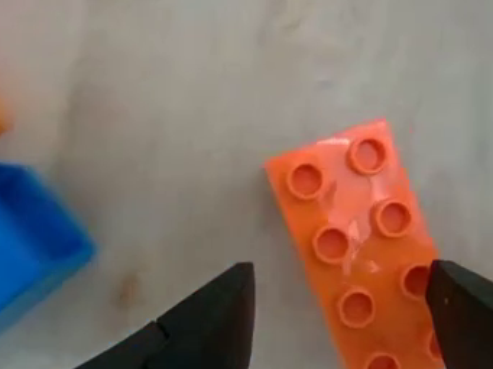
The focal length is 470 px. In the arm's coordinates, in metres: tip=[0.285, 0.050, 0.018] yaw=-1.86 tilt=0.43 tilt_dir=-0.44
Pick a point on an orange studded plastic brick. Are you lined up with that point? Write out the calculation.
Orange studded plastic brick: pixel (340, 183)
Going straight down, the gripper lands at: (338, 277)
Gap right in the picture ≈ 0.000 m
Gap up in the picture ≈ 0.023 m
Picture right, in the arm's axes = (cos(yaw), sin(yaw)) = (cos(-1.86), sin(-1.86)) = (-0.285, -0.958)
Picture up, in the arm's axes = (-sin(yaw), cos(yaw)) = (0.958, -0.285)
Move = gap right * picture right + gap up * picture up = 0.000 * (-0.285, -0.958) + 0.023 * (0.958, -0.285) = (0.022, -0.007) m
New position = tip + move = (0.285, 0.050) + (0.022, -0.007) = (0.307, 0.043) m
Distance to move = sqrt(0.022^2 + (-0.007)^2) = 0.023 m
Lined up (within 0.02 m)? 0.023 >= 0.02, so no
